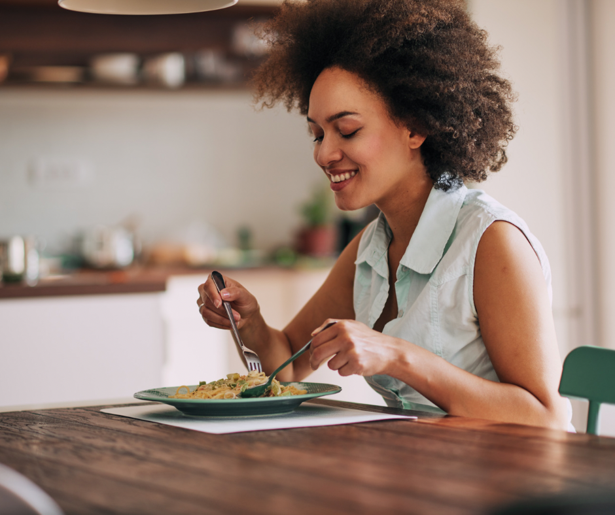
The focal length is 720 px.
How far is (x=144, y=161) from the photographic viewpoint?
424 cm

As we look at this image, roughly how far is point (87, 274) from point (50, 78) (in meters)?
1.08

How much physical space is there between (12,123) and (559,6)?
2911mm

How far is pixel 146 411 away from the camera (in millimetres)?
1206

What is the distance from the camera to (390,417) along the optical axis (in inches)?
41.6

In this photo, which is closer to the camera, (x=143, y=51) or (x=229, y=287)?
(x=229, y=287)

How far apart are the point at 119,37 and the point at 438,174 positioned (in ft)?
9.80

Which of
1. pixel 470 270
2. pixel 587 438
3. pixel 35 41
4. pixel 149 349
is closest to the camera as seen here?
pixel 587 438

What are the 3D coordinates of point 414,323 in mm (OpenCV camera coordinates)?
(202, 124, 1365)

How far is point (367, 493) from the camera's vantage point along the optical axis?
67 cm

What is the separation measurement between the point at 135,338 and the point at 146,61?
186 cm

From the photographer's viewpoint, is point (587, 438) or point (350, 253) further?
point (350, 253)

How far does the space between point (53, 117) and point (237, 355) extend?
5.92 feet

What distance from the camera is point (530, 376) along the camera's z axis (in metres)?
1.19

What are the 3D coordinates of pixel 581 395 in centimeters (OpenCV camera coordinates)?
(42, 21, 110)

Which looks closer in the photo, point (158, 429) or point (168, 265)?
point (158, 429)

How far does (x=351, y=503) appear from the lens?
637 mm

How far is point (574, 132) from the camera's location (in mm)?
3096

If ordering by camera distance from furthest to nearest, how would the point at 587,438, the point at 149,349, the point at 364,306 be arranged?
1. the point at 149,349
2. the point at 364,306
3. the point at 587,438

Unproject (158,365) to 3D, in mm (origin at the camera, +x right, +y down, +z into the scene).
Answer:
(-601, 435, 2904)

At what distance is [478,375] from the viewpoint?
1348 mm

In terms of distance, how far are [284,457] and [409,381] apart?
398mm

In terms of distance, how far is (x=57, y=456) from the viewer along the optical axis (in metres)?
0.86
